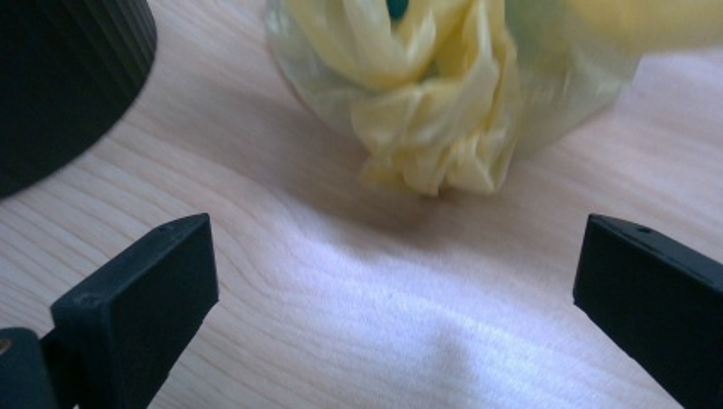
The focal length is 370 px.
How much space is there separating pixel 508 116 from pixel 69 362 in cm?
14.0

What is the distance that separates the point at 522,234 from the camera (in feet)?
0.54

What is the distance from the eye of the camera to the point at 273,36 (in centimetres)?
21.5

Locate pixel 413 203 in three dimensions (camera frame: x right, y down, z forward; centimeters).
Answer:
(2.4, 0.0, 17.0)

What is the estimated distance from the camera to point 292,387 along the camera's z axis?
134 millimetres

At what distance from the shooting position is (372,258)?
6.21 inches

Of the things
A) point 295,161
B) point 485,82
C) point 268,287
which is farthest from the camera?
point 295,161

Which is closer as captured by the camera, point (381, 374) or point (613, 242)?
point (613, 242)

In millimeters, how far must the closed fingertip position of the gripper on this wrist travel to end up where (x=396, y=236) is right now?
51

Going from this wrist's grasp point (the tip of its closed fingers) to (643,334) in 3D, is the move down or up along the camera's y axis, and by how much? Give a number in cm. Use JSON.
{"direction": "down", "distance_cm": 1.8}

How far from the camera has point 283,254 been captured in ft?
0.51

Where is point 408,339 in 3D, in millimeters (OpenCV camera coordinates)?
(18, 53, 143)

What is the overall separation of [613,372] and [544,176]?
0.287 ft

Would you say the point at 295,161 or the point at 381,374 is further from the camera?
the point at 295,161

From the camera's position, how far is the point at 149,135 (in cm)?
18.1

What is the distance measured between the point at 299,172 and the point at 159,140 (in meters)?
0.07

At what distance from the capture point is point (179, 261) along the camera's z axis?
0.07 m

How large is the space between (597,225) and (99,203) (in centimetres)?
18.7

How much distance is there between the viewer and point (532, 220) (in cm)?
16.9

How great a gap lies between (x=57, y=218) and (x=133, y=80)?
76 mm

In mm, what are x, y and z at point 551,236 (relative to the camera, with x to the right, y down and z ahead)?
(86, 14, 166)

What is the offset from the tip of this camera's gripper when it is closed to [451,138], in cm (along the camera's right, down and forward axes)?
(2.3, -2.9, 1.7)

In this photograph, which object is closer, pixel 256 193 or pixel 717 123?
pixel 256 193

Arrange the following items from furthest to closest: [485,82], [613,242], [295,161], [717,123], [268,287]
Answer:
1. [717,123]
2. [295,161]
3. [268,287]
4. [485,82]
5. [613,242]

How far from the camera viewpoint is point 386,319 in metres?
0.15

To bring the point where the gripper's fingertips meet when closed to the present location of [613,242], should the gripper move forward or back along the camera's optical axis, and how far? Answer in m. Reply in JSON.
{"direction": "back", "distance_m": 0.038}

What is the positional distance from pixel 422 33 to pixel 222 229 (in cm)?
11.2
